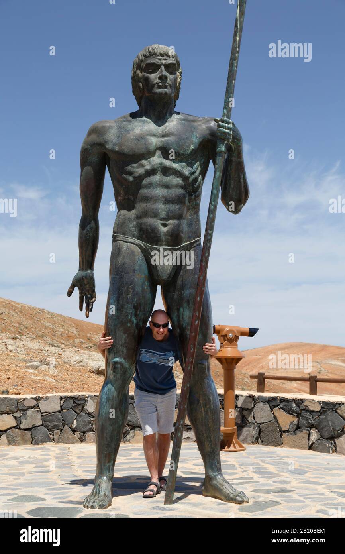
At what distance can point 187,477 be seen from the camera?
192 inches

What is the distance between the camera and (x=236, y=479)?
15.9 ft

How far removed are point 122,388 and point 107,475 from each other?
56cm

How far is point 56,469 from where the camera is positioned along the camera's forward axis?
18.1ft

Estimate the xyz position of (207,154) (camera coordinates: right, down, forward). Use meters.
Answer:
(0.25, -0.87, 4.15)

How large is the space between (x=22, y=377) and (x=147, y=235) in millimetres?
10657

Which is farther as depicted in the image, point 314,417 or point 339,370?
point 339,370

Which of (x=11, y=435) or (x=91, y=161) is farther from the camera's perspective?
(x=11, y=435)

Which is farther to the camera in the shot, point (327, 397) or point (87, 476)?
point (327, 397)

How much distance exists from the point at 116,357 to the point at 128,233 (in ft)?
2.76

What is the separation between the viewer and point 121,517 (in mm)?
3273

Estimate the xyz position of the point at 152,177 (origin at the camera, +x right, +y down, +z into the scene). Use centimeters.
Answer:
(-14, -67, 393)

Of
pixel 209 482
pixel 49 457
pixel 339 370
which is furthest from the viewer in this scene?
pixel 339 370

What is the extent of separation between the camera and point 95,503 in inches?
139

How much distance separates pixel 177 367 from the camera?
23922 mm

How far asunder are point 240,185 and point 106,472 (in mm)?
2169

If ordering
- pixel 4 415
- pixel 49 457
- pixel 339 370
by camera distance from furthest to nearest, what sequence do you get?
pixel 339 370, pixel 4 415, pixel 49 457

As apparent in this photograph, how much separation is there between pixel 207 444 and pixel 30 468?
8.05ft

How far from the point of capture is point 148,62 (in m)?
4.08

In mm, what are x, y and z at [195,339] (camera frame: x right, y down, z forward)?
(141, 390, 3650)

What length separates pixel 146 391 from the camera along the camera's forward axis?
14.0 feet

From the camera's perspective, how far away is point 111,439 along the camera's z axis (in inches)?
150

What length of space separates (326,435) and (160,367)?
3611 millimetres
